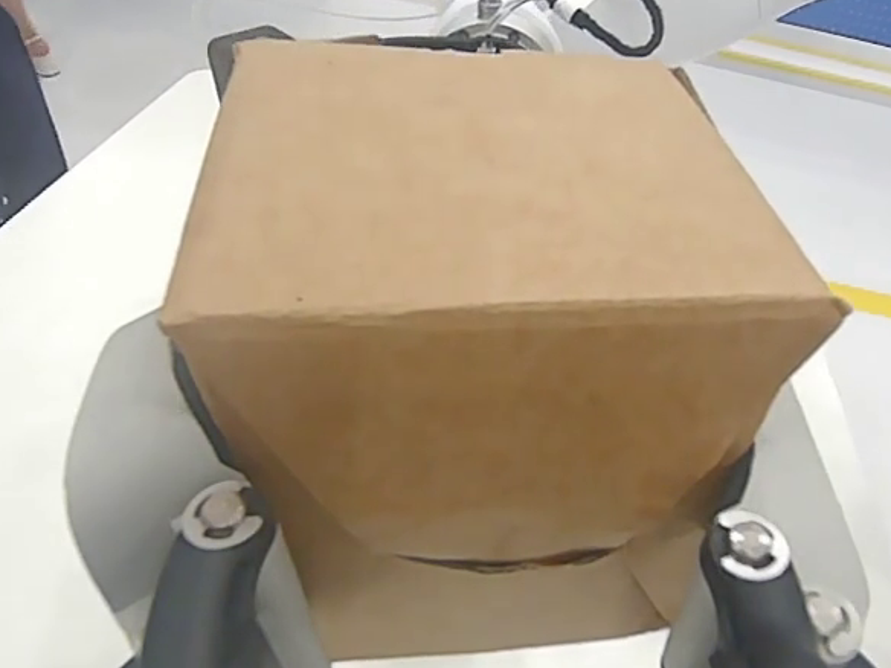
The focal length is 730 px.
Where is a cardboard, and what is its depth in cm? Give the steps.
Location: (485, 314)
Edges: (177, 343), (790, 373)
Apparent span = sqrt((790 - 177)**2 + (373 - 343)**2) = 614 px
Physical span ~ 7.3 cm
Depth = focal length * physical span / apparent span = 730 * 7.3 / 614 = 8.7 cm
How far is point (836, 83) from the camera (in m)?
2.864
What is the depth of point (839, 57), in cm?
303.0
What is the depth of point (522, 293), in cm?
8.1
